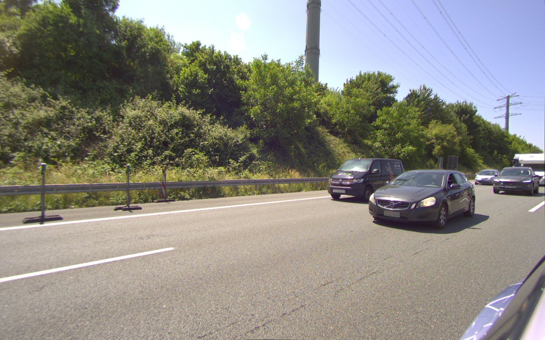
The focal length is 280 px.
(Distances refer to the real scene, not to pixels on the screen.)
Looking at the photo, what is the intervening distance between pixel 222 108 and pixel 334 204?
54.4 ft

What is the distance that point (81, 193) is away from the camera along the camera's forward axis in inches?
418

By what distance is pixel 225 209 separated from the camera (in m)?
9.78

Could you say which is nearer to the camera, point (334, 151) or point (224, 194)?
point (224, 194)

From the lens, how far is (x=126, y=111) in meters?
17.1

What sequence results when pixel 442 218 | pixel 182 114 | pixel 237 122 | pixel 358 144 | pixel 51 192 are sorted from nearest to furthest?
pixel 442 218, pixel 51 192, pixel 182 114, pixel 237 122, pixel 358 144

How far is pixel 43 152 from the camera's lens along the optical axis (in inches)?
497

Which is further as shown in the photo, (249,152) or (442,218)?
(249,152)

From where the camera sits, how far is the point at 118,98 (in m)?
18.6

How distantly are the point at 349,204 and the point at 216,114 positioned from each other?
50.2ft

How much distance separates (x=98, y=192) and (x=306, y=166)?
16377 millimetres

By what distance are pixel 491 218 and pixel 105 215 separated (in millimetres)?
11312

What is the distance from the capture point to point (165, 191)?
12577 millimetres

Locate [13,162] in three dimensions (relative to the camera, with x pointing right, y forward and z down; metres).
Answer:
(-10.52, 11.62, -0.17)

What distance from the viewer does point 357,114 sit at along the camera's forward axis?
33.1m

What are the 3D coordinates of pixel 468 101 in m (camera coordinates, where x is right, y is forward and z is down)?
(51.65, 73.01, -16.33)

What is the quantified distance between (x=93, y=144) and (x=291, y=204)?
36.3 feet

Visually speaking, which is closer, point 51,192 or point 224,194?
point 51,192

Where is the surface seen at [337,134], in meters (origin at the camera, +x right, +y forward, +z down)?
(8.19, 33.91, -3.74)

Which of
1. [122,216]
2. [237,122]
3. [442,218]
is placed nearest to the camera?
[442,218]

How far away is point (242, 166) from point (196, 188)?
555cm

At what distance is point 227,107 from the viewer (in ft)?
84.3

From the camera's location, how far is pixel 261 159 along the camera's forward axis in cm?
2085
